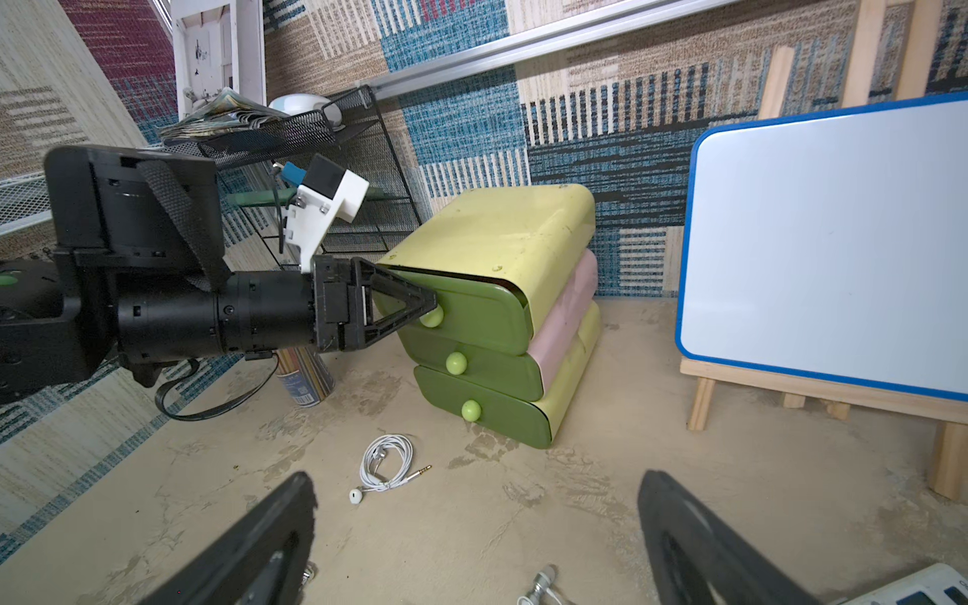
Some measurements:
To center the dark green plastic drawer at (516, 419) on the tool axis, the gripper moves 41 millimetres right and 205 millimetres down.
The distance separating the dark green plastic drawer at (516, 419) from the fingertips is 315 millimetres.
